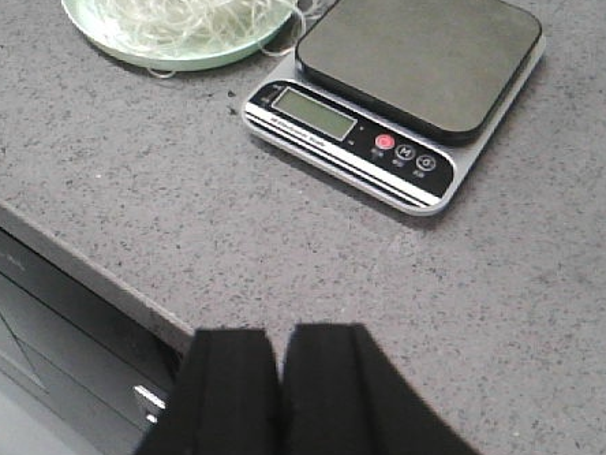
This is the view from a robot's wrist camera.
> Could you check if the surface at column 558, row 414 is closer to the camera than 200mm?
No
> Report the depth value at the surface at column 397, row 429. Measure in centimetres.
8.5
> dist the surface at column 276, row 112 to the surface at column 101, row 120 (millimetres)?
120
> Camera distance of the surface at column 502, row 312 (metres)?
0.392
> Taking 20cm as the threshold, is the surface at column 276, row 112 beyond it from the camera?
Yes
